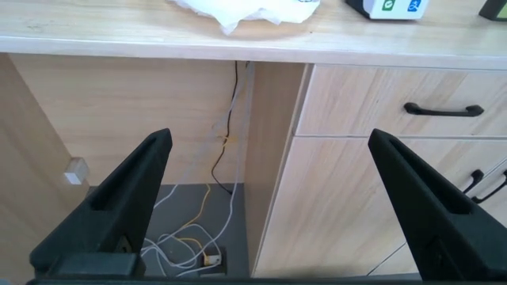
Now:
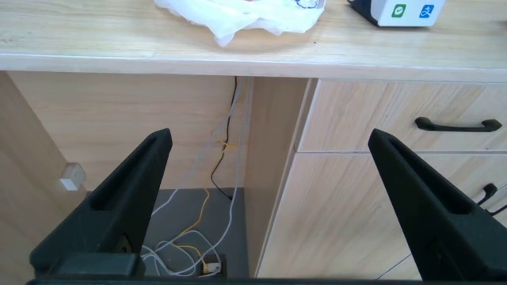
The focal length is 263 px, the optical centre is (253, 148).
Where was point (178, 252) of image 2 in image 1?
[179, 245]
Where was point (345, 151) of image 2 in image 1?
[340, 135]
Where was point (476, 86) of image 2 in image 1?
[459, 73]
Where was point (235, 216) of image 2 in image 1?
[235, 210]
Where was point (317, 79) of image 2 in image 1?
[313, 65]
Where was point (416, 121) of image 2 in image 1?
[405, 106]
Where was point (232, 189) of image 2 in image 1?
[232, 185]
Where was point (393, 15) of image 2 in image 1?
[383, 8]
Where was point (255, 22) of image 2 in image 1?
[257, 12]
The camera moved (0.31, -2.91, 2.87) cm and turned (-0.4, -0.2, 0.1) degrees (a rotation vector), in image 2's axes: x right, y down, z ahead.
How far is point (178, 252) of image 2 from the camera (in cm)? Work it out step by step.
Match in image 1: (179, 245)
Lens distortion: small
Without the rotation = (179, 245) rotated by (0.4, 0.2, -0.1) degrees = (180, 243)
Disparity in y = 243 - 252 = -9 px, too small to triangulate
Depth by eye: about 111.4 cm
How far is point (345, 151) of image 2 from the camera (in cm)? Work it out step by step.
Match in image 1: (340, 135)
Lens distortion: small
Without the rotation = (340, 135) rotated by (0.4, 0.2, -0.1) degrees = (341, 133)
Disparity in y = 133 - 151 = -18 px
Pixels from centre = 133 - 148 = -15 px
Depth = (focal length * move down - pixels from centre * move ahead) / disparity = (263 * (-2.91) - (-15) * 2.87) / (-18) = (-765.33 - (-43.05)) / (-18) = -722.28 / (-18) = 40.1 cm
